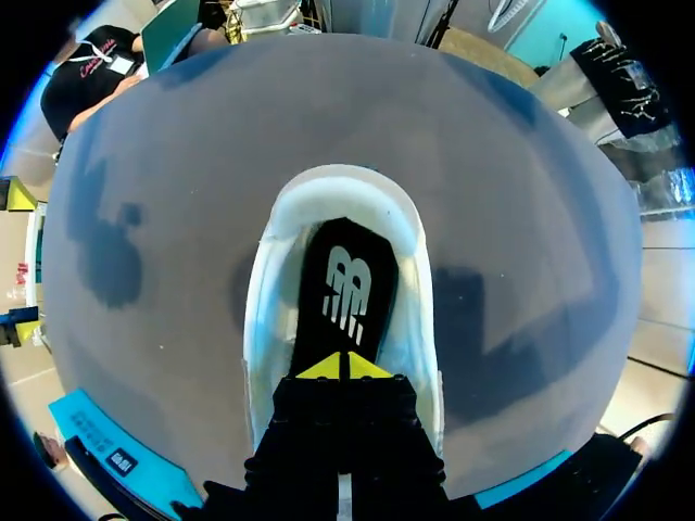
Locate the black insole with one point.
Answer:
(345, 287)

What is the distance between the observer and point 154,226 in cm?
17.7

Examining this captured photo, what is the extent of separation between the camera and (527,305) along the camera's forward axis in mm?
182

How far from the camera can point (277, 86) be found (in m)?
0.177

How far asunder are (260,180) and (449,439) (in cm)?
32.7

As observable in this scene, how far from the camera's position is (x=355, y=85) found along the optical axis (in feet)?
0.583

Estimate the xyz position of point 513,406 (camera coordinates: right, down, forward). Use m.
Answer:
(0.204, 0.171, 0.183)

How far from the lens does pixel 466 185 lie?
180 mm

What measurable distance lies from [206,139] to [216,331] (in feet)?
0.625

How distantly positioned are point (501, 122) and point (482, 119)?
30mm

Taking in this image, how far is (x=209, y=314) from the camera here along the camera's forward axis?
0.586 ft

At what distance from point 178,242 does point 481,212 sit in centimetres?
28.6

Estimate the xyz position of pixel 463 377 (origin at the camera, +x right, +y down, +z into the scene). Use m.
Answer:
(0.113, 0.107, 0.182)

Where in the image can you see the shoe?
(268,319)

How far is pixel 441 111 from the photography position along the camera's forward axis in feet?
0.586

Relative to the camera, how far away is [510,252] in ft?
0.593
